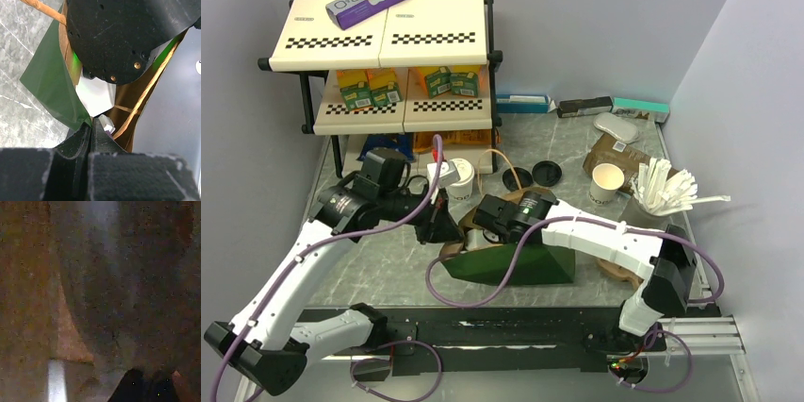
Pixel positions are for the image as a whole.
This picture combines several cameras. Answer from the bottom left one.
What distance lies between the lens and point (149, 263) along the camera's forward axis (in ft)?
0.447

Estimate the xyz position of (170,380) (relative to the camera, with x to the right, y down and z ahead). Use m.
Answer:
(0.023, 0.026, 0.129)

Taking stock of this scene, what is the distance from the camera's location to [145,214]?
0.133 meters

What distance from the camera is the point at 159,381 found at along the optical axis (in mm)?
128

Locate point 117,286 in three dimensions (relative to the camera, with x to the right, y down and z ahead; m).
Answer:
(0.006, -0.005, 0.140)

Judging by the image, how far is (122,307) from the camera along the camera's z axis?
0.460ft

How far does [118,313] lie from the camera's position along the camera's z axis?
14.1cm

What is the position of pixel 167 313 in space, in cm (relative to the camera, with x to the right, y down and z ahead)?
(2.3, 0.4, 13.4)

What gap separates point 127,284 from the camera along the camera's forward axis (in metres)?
0.138

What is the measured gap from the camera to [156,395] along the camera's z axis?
0.374ft

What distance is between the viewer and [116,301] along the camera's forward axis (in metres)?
0.141

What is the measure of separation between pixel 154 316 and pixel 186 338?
0.014 metres

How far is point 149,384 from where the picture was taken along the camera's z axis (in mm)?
127
